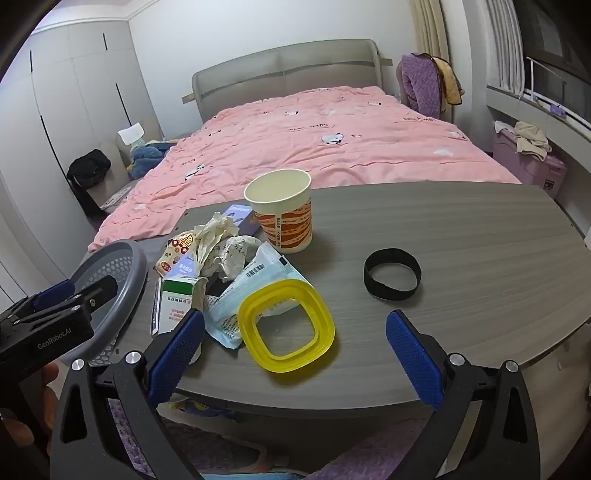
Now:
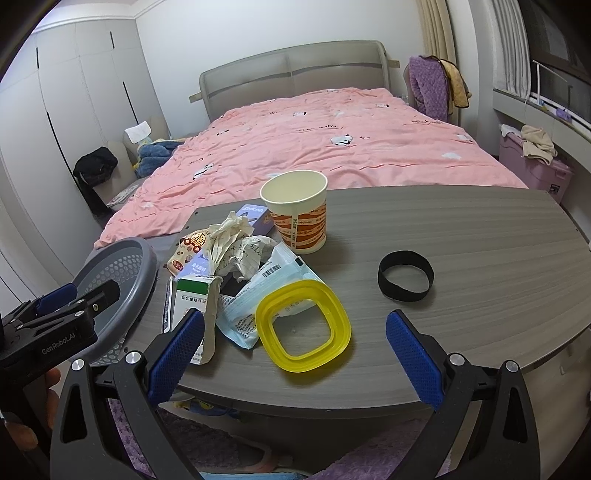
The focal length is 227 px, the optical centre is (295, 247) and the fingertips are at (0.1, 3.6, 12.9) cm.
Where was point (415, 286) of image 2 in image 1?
[402, 285]
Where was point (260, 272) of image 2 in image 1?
[244, 272]
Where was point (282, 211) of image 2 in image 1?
[265, 211]
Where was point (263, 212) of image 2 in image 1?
[249, 212]
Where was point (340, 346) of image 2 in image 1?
[324, 346]
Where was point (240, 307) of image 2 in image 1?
[224, 307]
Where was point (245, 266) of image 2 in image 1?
[229, 267]
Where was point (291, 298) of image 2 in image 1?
[275, 298]
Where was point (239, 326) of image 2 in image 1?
[224, 326]
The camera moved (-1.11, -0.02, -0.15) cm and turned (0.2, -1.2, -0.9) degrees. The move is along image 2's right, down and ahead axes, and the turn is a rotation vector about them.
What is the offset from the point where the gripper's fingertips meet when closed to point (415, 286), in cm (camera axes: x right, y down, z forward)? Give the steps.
In image 1: (402, 285)
Lens distortion: too large to triangulate
Depth ≈ 20.8 cm
Right of the camera ≈ 12.3 cm
Down from the camera ≈ 4.1 cm
From the fingertips = (right, down, depth) − fingertips = (12.3, 4.1, 20.8) − (0.1, 3.6, 12.9) = (12.2, 0.5, 7.9) cm
Would the fingertips close on that exact spot? no
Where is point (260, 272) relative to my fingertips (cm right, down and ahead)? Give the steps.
In image 1: (244, 272)
Lens distortion: too large to triangulate
Depth ≈ 21.4 cm
Right of the camera = (x − centre x) × depth / focal length = (260 − 295) × 21.4 / 227 = -3.3 cm
Down from the camera = (y − centre y) × depth / focal length = (272 − 247) × 21.4 / 227 = 2.4 cm
From the fingertips = (right, down, depth) − fingertips = (-3.3, 2.4, 21.4) − (0.1, 3.6, 12.9) = (-3.4, -1.2, 8.5) cm
Would the fingertips close on that exact spot? no
